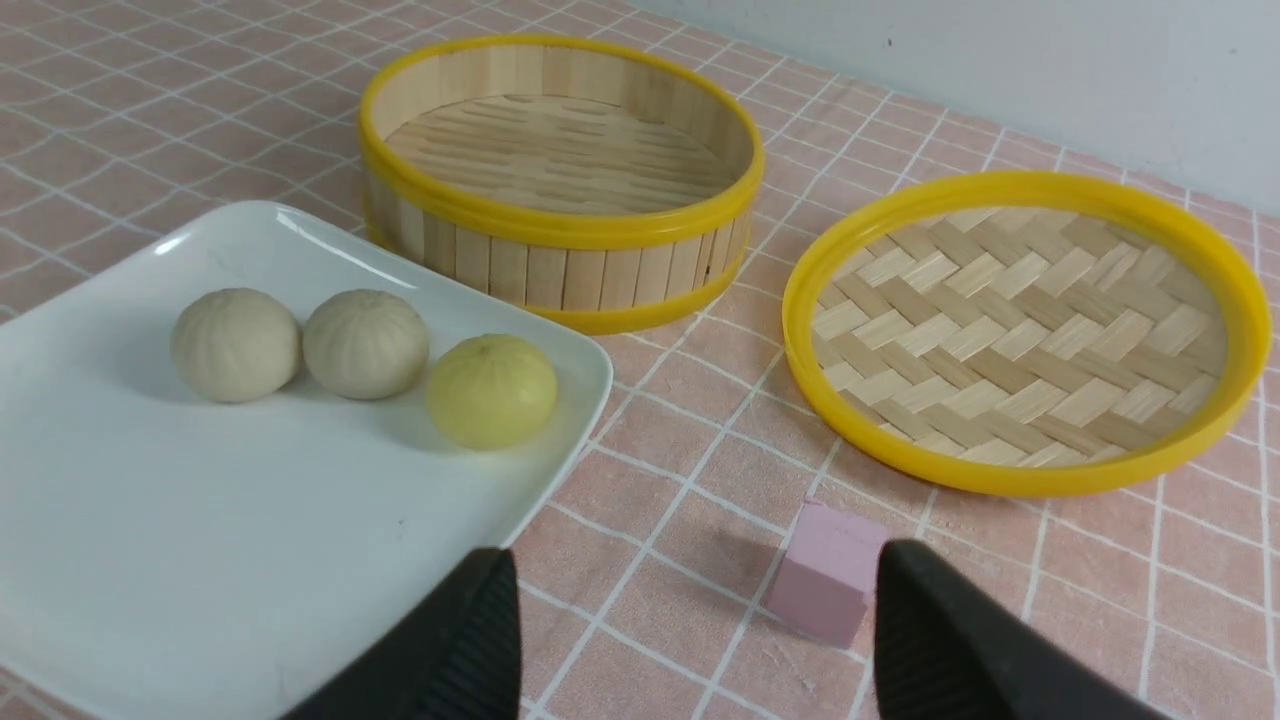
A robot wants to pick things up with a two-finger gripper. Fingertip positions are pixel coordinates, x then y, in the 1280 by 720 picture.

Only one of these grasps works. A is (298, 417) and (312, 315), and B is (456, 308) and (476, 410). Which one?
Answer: A

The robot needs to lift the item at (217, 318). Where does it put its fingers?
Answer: [[292, 420], [299, 311]]

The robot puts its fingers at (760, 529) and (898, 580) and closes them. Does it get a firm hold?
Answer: Yes

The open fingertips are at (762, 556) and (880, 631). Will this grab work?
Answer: Yes

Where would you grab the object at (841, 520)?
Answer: [[753, 558], [878, 607]]

